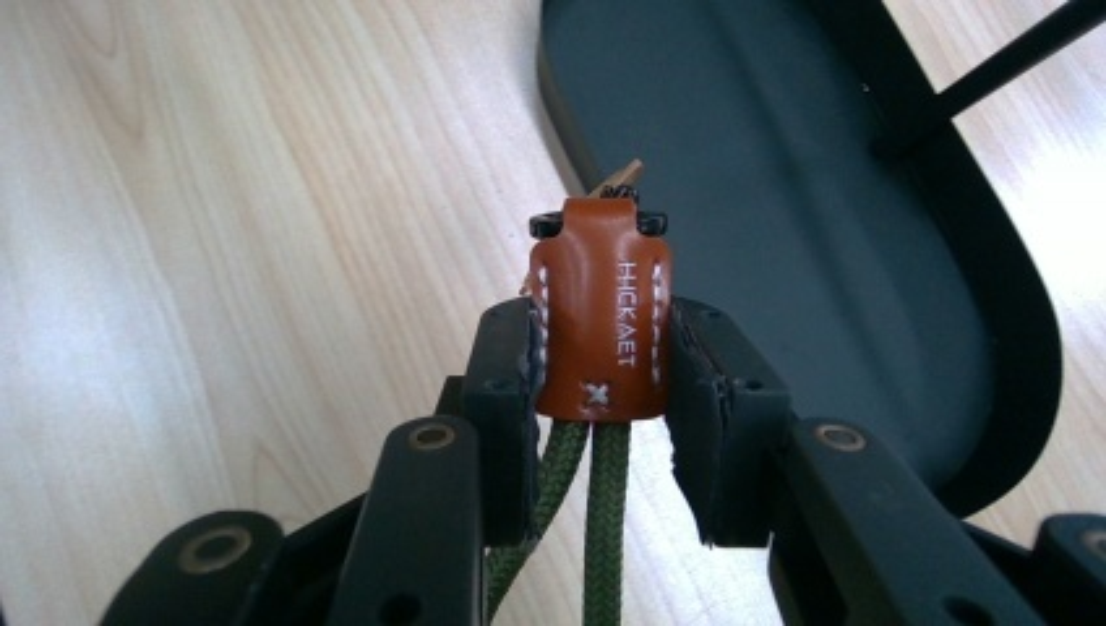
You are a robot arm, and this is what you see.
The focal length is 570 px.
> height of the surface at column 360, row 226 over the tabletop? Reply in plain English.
Measured up from the tabletop, the surface at column 360, row 226 is at 0 mm.
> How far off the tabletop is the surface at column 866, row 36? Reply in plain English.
The surface at column 866, row 36 is 17 mm above the tabletop.
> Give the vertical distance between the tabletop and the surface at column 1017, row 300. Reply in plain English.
Relative to the tabletop, the height of the surface at column 1017, row 300 is 21 mm.
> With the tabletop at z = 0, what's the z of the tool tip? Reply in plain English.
The tool tip's height over the tabletop is 128 mm.
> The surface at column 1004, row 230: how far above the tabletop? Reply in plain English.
The surface at column 1004, row 230 is 29 mm above the tabletop.
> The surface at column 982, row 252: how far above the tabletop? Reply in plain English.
Measured up from the tabletop, the surface at column 982, row 252 is at 16 mm.
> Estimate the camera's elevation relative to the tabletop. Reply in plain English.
The camera is 238 mm above the tabletop.
